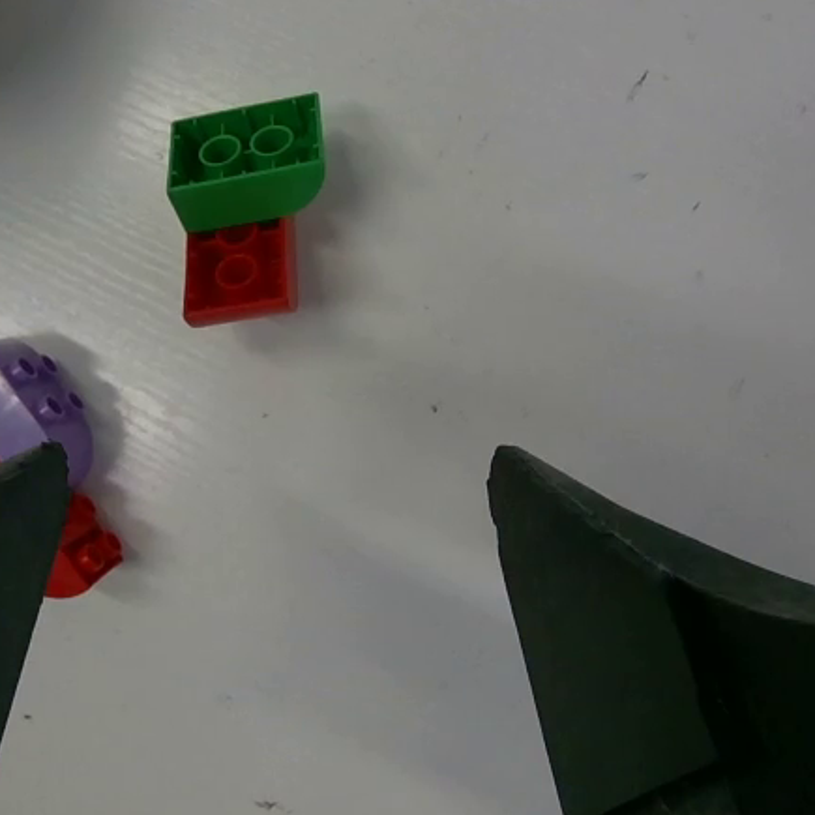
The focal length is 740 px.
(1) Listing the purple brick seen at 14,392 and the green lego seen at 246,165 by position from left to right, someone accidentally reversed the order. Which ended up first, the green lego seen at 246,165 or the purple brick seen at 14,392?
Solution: the green lego
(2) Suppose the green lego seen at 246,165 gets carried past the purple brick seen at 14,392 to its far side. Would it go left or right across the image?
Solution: left
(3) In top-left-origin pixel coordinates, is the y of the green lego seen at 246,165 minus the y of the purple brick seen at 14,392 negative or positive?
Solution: negative
